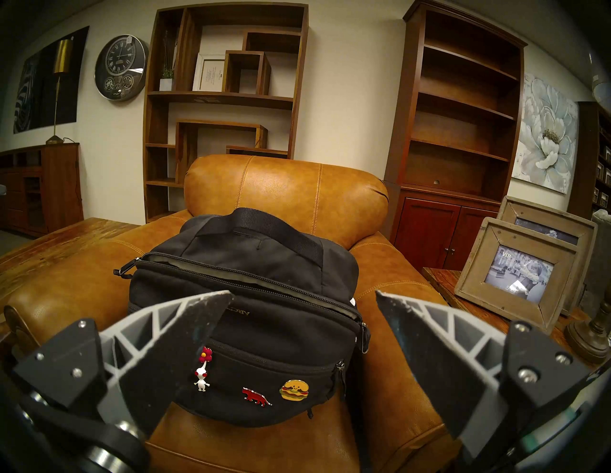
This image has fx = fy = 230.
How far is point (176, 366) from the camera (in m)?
0.07
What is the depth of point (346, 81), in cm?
165.2
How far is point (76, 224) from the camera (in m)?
1.16
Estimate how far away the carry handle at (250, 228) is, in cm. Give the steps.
Actual size ≈ 12.7 cm
Edge pixels: (210, 218), (322, 247)
Apparent size = √((322 - 210)² + (247 - 218)²) = 116 px
Distance = focal length · actual size / apparent size = 230 · 12.7 / 116 = 25.2 cm
